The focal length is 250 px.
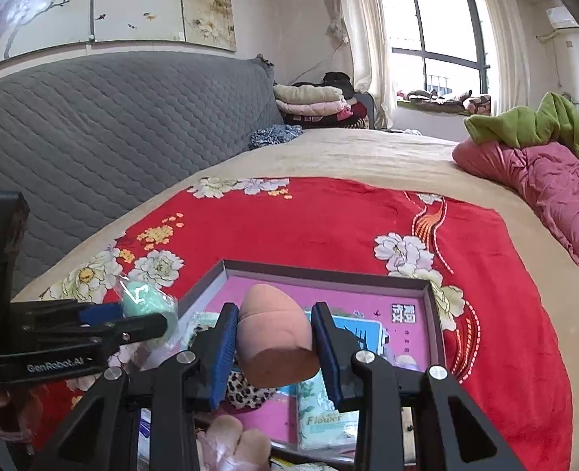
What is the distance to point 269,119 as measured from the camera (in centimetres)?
154.8

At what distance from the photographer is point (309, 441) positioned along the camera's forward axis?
5.45 inches

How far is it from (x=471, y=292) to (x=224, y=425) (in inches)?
13.45

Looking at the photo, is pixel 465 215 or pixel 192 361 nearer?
pixel 192 361

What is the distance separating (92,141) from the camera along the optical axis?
1.678 feet

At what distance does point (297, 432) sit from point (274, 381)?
0.321ft

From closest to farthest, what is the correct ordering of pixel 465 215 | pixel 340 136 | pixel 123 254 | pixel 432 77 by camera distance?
pixel 123 254 → pixel 465 215 → pixel 340 136 → pixel 432 77

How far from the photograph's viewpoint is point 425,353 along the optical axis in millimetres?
220

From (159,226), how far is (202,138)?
0.614m

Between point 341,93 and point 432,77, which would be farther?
point 432,77

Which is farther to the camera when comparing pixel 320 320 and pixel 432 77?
pixel 432 77

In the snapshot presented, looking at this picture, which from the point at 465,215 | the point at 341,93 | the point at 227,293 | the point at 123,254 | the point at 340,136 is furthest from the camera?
the point at 341,93

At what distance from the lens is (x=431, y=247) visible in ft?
1.247

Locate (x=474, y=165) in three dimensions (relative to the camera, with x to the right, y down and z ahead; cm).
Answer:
(71.2, -27.4, 73.6)

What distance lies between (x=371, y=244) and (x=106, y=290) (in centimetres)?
45.8

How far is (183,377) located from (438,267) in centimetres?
38.0

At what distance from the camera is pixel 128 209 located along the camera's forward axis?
2.139 ft

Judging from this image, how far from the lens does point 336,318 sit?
0.946 feet

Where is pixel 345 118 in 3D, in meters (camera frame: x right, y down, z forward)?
(0.424, -0.866, 1.680)

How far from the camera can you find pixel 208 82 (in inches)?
38.81

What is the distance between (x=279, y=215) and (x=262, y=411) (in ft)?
1.261

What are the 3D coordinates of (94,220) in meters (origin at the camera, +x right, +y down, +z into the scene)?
(-0.539, -0.049, 0.538)

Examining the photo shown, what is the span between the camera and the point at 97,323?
153 millimetres
